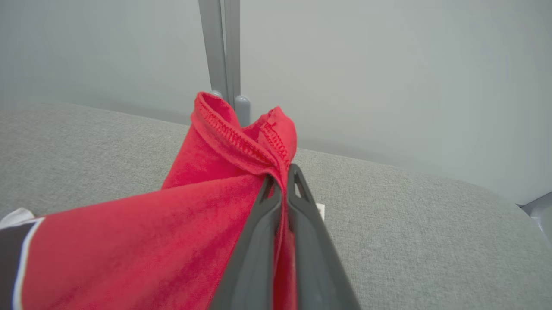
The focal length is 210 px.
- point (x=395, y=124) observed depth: 45.4cm.
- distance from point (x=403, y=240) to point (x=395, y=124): 30.5cm.
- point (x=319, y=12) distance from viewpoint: 33.5cm.
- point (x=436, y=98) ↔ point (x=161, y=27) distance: 54.5cm.
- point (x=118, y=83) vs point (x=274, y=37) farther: Point (x=118, y=83).
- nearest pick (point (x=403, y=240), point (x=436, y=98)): Point (x=403, y=240).
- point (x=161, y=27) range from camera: 39.8cm.
